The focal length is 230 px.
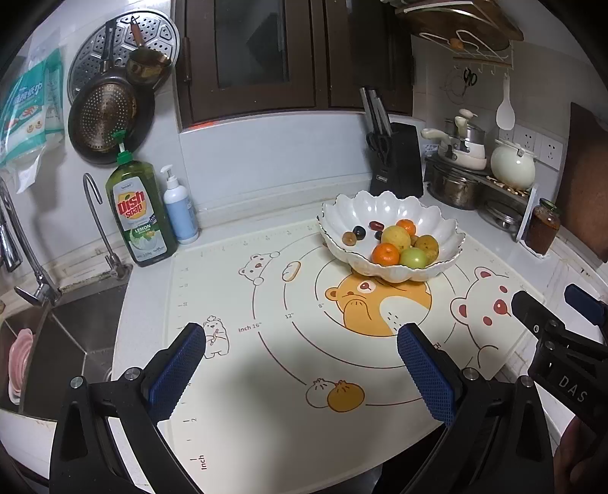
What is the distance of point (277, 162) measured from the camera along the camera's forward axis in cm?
55.7

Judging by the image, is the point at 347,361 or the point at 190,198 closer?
the point at 347,361

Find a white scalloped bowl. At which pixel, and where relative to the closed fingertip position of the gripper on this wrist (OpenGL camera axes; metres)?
(391,213), offset (0.210, 0.138, -0.373)

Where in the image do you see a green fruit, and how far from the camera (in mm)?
(417, 258), 341 mm

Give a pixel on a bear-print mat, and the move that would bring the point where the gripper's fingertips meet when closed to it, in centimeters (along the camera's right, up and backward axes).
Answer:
(289, 372), offset (-1.4, -10.3, -12.6)

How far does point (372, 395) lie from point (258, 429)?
0.132 metres

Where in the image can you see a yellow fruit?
(395, 236)

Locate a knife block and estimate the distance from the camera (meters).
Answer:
(395, 160), 0.539 meters

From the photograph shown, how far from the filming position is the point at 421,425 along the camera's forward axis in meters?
0.183

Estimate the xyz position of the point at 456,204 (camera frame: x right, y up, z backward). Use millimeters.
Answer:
(492, 170, -608)

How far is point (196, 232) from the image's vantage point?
20.06 inches

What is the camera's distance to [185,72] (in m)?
0.373

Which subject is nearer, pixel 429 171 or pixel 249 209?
pixel 249 209

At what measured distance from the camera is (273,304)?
35.0 centimetres

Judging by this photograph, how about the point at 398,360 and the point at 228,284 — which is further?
the point at 228,284

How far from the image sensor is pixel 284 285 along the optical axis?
0.382 meters

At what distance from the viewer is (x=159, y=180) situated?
1.447 ft

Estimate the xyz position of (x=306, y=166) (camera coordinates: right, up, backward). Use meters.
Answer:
(0.014, 0.246, -0.592)

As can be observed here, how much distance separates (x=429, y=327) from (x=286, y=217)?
41.5 cm

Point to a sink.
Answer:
(57, 342)

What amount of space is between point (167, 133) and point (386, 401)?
0.622m

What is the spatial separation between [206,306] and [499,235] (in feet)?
2.445

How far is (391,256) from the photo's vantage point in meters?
0.359
